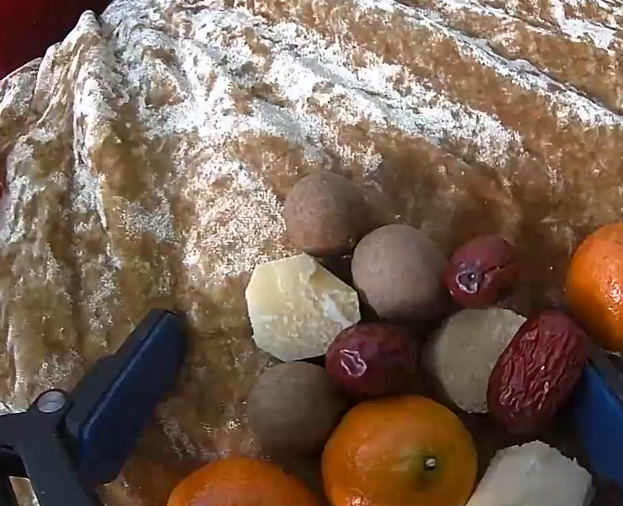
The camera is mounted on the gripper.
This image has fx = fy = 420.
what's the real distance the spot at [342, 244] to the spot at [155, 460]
about 74 millimeters
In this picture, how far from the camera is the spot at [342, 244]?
about 101 millimeters
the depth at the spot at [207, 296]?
about 109 millimeters
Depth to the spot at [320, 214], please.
about 100 millimeters
